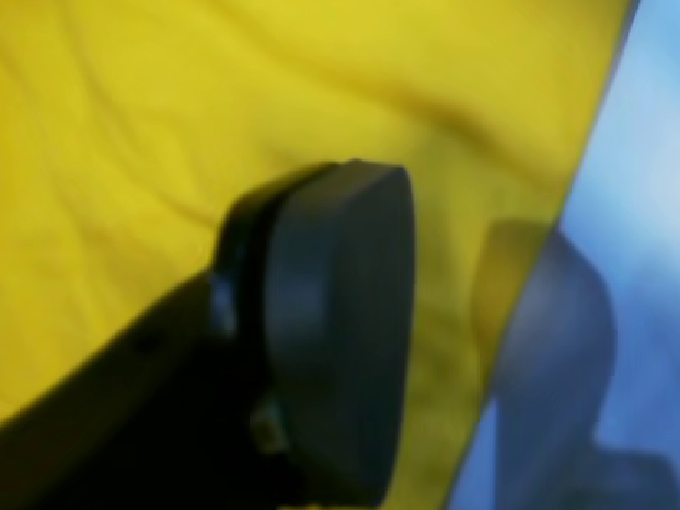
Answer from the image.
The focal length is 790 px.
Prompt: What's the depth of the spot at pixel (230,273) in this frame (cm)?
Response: 8.9

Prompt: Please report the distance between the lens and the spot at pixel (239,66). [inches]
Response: 7.6

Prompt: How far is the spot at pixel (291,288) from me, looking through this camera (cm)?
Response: 8.7

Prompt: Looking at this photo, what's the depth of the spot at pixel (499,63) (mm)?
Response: 158

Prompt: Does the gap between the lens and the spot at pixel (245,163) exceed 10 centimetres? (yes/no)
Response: Yes

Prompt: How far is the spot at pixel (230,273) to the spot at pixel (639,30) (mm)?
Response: 96

